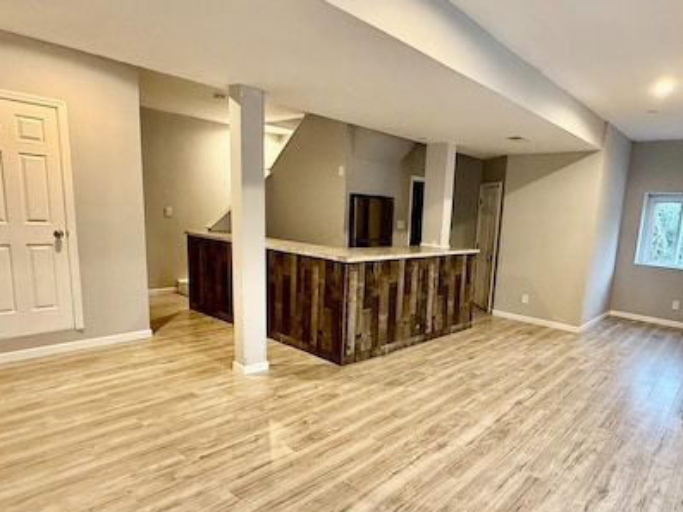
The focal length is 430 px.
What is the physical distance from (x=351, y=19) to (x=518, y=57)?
1.73 metres

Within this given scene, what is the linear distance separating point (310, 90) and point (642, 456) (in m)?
3.49

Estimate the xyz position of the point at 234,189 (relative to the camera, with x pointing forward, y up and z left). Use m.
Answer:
(3.77, 0.52, 0.81)

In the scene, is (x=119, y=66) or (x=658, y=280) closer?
(x=119, y=66)

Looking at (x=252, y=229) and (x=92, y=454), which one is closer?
(x=92, y=454)

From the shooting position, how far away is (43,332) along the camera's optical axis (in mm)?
4154

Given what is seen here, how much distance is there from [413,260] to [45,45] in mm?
3585

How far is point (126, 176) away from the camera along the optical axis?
4531 mm

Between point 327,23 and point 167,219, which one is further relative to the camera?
point 167,219

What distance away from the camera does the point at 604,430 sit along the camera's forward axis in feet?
8.84

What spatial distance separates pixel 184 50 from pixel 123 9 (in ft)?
1.75

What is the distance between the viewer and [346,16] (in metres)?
2.15

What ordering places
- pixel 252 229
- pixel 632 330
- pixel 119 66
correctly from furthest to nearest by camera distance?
pixel 632 330 → pixel 119 66 → pixel 252 229

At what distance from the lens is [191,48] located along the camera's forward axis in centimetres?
291

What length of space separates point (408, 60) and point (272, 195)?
4744mm

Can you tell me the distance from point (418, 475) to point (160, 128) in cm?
616

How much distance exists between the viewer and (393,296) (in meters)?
4.37

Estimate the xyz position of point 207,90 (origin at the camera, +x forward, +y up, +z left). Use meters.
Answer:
(5.35, 1.83, 1.42)

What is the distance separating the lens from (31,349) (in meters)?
4.14

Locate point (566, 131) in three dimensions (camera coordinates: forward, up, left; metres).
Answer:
(4.13, 1.24, -2.29)

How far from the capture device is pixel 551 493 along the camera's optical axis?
2.06 meters

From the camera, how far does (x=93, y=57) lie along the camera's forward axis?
14.2 ft

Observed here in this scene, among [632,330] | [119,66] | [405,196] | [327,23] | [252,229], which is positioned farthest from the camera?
[405,196]
